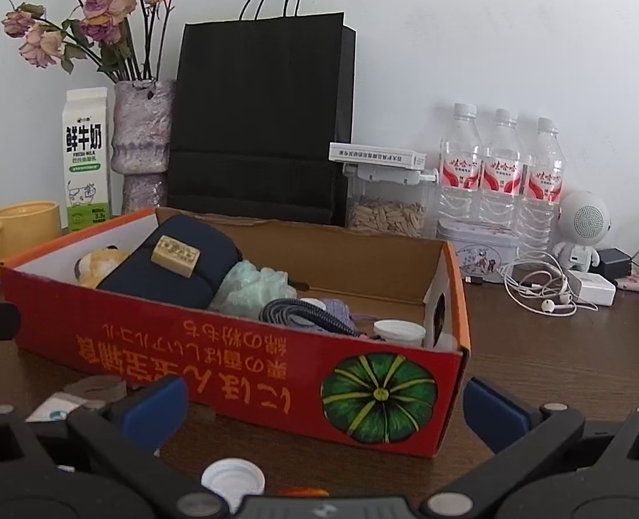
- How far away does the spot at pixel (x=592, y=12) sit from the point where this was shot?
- I'd estimate 48.8 cm.
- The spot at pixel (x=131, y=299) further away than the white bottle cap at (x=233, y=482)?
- yes
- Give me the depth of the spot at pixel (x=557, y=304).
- 44.7 cm or so.
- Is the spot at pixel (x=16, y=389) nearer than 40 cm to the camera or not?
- yes
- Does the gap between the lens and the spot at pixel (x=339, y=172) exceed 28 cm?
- yes
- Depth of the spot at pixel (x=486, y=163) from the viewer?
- It's 56.3 cm away.
